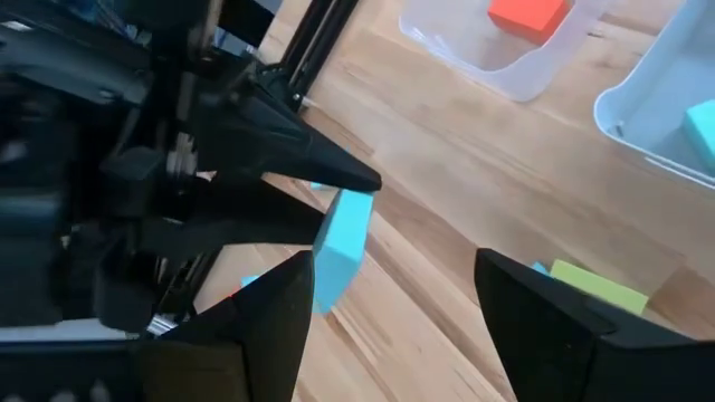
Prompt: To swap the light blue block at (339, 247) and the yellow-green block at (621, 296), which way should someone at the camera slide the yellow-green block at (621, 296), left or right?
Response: left

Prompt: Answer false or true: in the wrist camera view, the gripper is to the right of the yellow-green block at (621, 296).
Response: false

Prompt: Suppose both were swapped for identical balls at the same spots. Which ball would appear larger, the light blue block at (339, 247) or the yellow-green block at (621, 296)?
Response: the light blue block

